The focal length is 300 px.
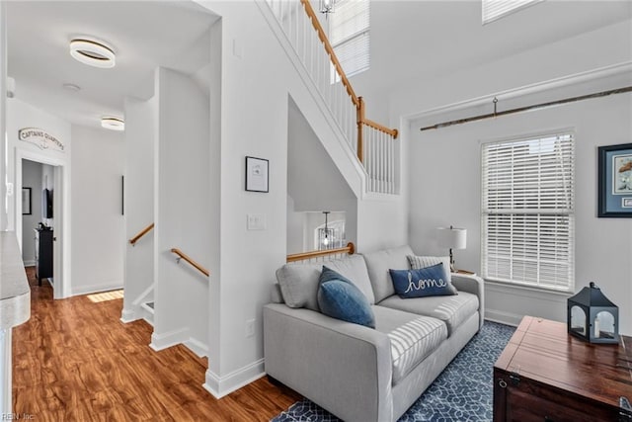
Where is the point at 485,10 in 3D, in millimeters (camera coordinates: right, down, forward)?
(1916, -2268, 3428)

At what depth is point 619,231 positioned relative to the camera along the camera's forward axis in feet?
9.64

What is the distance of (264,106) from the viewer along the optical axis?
2.44 meters

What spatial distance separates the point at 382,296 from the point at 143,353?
7.46 feet

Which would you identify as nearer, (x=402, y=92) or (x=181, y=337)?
(x=181, y=337)

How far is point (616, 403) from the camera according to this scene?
1.34 metres

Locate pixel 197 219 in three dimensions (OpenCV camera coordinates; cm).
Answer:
(-127, 10, 325)

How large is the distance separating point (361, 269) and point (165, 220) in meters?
1.94

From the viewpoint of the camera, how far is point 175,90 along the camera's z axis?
3006 mm

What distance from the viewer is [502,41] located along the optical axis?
3.35 m

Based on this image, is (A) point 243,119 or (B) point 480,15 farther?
(B) point 480,15

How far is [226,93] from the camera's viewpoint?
2.18m

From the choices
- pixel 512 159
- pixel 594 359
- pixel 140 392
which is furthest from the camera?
pixel 512 159

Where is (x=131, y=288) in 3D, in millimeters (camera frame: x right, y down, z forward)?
(-2174, 909, 3576)

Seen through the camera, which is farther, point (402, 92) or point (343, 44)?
point (343, 44)

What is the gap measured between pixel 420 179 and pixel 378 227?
3.68 feet

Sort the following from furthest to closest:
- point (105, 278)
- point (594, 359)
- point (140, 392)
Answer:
point (105, 278) > point (140, 392) > point (594, 359)

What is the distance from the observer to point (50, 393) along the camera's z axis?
7.02 feet

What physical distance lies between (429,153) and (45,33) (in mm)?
4132

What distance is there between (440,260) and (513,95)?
2068mm

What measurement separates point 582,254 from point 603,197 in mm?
607

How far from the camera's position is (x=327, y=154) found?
3016mm

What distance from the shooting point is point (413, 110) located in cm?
410
